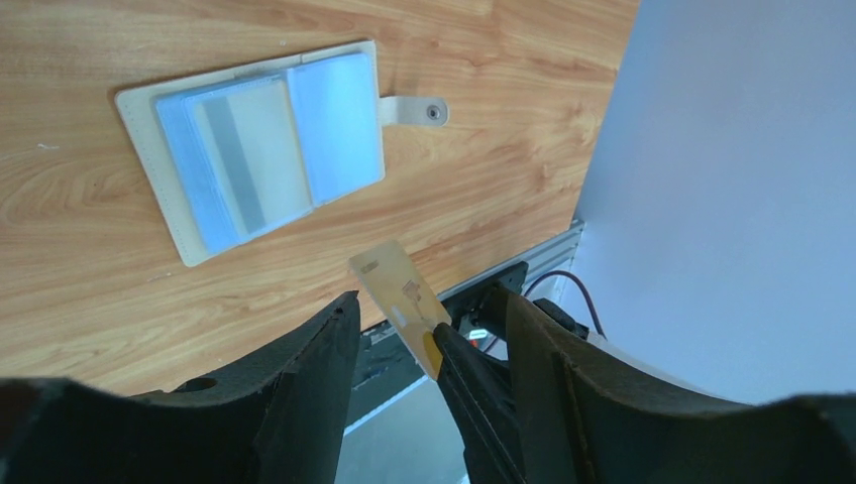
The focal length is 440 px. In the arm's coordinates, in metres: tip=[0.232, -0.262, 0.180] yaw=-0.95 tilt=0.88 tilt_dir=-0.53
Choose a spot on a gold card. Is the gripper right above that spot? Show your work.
Gold card: pixel (408, 303)
Going straight down, the gripper lands at: (209, 166)
Gap right in the picture ≈ 0.017 m
Gap up in the picture ≈ -0.028 m
Picture right, in the arm's axes = (cos(yaw), sin(yaw)) = (cos(-0.95), sin(-0.95)) = (0.582, -0.813)
Picture up, in the arm's axes = (-sin(yaw), cos(yaw)) = (0.813, 0.582)
Move = gap right · picture right + gap up · picture up = 0.017 · (0.582, -0.813) + (-0.028) · (0.813, 0.582) = (-0.013, -0.030) m
Target = tip + move = (0.232, -0.262) + (-0.013, -0.030) = (0.219, -0.292) m
Distance to move = √((-0.013)² + (-0.030)²) = 0.033 m
Lined up (within 0.02 m)? 0.033 ≥ 0.02, so no
